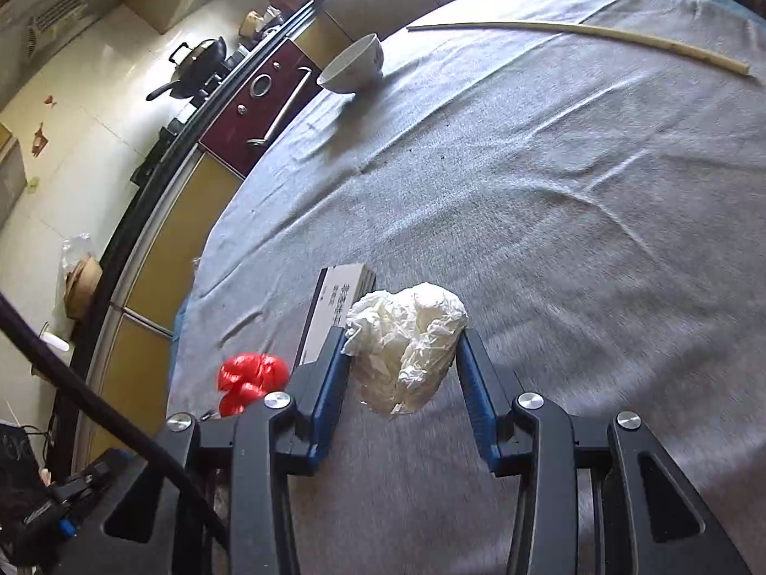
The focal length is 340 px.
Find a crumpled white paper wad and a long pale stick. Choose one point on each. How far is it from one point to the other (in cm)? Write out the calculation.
Crumpled white paper wad: pixel (405, 348), depth ≈ 11.2 cm
Long pale stick: pixel (588, 29), depth ≈ 23.0 cm
Difference across the image ≈ 29.5 cm
Depth difference = 23.0 − 11.2 = 11.8 cm
Distance = √(difference across the image² + depth difference²) = √(29.5² + 11.8²) = 31.8 cm
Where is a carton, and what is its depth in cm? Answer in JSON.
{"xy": [333, 305], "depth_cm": 22.9}
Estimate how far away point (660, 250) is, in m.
0.128
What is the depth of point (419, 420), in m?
0.164
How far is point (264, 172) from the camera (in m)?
0.583
